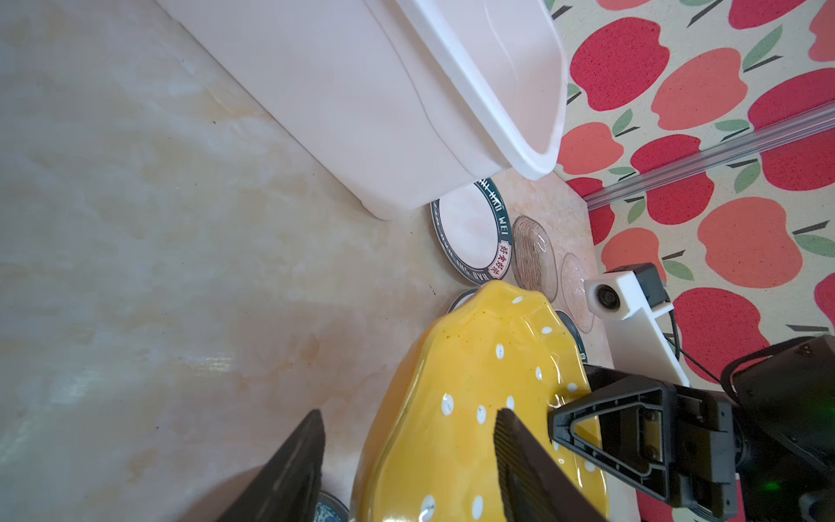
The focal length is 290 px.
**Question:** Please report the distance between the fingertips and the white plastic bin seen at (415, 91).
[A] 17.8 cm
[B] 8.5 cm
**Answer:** A

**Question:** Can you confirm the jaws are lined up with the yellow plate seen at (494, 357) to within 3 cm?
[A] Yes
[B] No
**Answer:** B

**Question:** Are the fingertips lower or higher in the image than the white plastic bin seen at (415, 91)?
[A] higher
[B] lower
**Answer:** B

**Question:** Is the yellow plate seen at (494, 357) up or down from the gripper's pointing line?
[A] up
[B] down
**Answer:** B

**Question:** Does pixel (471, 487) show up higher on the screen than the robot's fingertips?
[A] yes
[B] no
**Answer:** B

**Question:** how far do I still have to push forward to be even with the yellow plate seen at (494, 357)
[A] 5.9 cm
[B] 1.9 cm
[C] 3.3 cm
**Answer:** A

